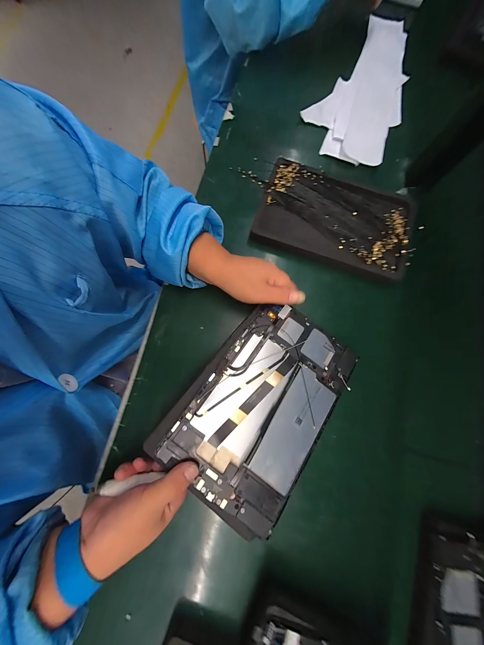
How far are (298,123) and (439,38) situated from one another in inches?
13.09

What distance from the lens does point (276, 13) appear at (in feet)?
1.205

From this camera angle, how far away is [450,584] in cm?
24.8

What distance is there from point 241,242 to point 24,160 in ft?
0.898

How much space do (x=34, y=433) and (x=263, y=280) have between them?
0.272 metres

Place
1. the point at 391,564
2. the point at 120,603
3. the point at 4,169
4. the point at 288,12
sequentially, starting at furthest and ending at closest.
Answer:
1. the point at 288,12
2. the point at 391,564
3. the point at 120,603
4. the point at 4,169

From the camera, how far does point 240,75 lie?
505 millimetres

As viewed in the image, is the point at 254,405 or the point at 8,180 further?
the point at 254,405

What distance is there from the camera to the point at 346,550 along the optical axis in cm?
26.8

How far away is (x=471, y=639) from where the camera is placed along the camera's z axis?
9.34 inches

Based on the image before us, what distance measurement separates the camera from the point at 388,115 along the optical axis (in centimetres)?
39.8

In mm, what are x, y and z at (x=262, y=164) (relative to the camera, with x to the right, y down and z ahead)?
(35, -267, 366)

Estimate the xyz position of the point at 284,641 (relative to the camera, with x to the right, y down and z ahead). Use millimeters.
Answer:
(41, 309, 210)

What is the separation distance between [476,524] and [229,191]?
59.9 cm

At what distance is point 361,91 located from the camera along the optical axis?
0.393 m

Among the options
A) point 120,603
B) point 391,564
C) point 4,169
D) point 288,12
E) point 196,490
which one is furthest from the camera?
point 288,12

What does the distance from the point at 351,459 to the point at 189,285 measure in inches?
12.97

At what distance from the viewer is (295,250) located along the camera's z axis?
338mm

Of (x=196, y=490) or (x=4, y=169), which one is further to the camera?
(x=196, y=490)

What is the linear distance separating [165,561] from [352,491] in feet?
0.808

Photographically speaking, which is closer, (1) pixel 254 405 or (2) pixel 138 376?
(1) pixel 254 405

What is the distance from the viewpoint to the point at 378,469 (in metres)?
0.299

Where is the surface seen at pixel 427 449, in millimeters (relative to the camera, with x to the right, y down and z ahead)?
(257, 176, 301)
